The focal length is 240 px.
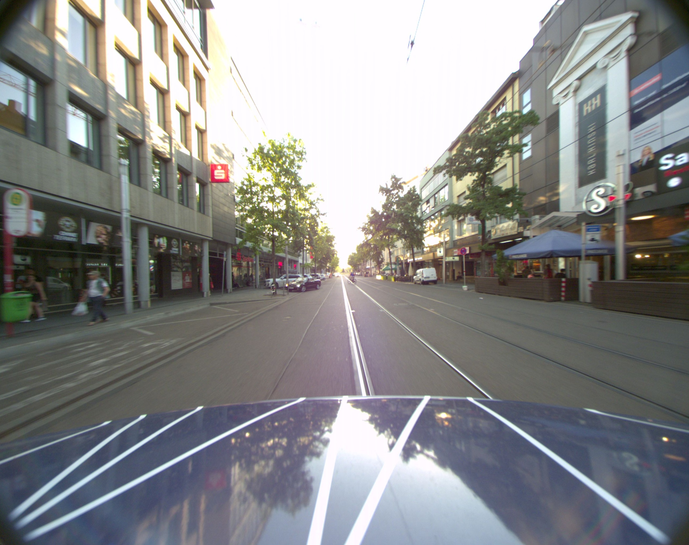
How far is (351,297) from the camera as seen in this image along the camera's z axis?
50.4ft

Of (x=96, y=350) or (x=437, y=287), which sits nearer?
(x=96, y=350)

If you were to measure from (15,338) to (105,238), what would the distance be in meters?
4.20

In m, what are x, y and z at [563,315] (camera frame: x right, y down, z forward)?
(7.50, 1.38, 8.32)

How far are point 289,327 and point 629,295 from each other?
1094 cm

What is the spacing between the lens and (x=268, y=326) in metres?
8.04

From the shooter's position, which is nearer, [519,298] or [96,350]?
[96,350]

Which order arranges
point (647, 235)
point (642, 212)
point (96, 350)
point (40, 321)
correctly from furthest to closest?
1. point (647, 235)
2. point (642, 212)
3. point (40, 321)
4. point (96, 350)

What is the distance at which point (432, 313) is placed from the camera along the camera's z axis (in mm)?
9541

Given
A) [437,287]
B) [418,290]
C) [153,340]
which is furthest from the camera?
[437,287]

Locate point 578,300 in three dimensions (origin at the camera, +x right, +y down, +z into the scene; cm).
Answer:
(1009, 109, 1050)

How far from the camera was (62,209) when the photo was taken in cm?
789

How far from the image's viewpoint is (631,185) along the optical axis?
1167cm

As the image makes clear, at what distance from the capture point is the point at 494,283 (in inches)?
558

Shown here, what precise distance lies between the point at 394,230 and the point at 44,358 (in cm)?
3353

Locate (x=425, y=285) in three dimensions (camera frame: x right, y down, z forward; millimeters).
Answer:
(8578, 1129, 26163)

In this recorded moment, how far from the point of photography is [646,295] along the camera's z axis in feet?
23.3

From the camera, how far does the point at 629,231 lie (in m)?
11.7

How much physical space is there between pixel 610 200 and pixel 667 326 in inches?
258

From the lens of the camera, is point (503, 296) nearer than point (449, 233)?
Yes

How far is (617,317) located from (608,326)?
1.70m

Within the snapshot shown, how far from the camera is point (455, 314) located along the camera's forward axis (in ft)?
30.0

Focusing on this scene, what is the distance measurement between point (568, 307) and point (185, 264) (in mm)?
23050
